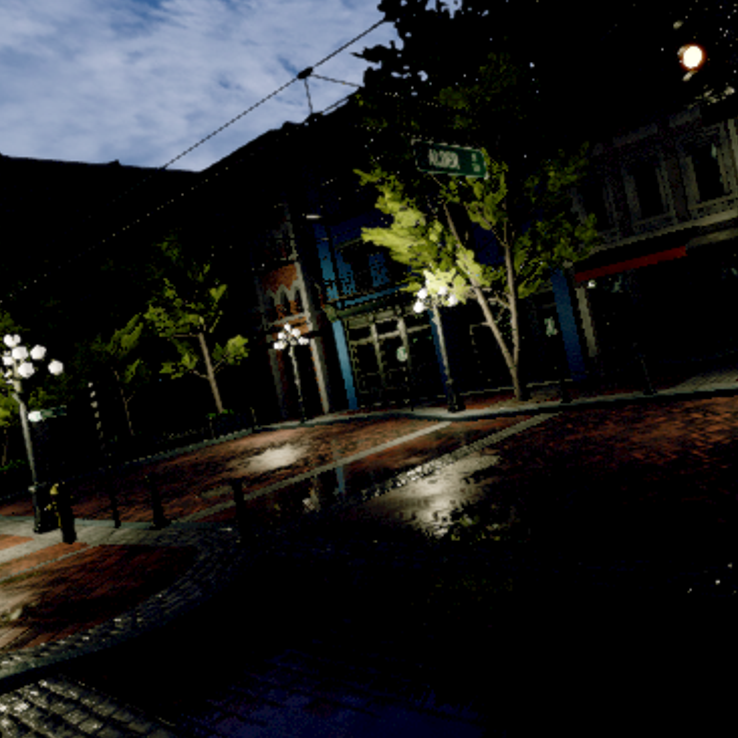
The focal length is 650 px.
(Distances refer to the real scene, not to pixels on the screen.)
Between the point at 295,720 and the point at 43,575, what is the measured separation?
6511 millimetres

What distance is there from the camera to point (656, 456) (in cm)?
844

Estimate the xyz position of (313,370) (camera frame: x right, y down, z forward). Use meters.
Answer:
(-2.21, -0.07, 28.34)

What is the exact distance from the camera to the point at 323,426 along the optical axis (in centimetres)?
2299

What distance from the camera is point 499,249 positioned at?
20.1 metres

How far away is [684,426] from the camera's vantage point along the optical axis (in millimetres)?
9831

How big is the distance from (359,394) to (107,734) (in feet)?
68.6

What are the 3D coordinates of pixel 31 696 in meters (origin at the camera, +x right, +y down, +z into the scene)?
(-2.65, 2.59, 5.83)

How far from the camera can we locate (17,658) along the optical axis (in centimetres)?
653

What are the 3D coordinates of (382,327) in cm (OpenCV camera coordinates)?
(61, -163, 2433)

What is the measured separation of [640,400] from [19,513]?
50.5ft

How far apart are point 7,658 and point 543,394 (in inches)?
517

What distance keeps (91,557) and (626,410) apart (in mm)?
9534

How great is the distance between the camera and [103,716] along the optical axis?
5.11 m

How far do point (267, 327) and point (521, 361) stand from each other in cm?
1373

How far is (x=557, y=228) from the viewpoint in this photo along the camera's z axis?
47.3 ft

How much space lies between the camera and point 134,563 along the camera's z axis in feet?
30.7

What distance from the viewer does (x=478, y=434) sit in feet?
44.7
